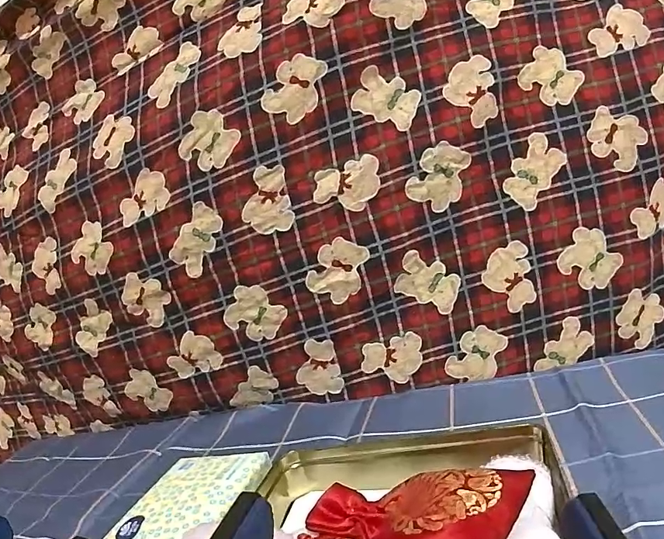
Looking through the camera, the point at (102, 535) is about 0.353 m away.
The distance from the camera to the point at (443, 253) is 0.511 m.
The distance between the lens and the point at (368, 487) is 0.327 m.
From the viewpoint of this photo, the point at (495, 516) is 0.172 m away.
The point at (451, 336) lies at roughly 0.525 m from the camera.
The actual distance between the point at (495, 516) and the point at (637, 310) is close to 0.408 m.
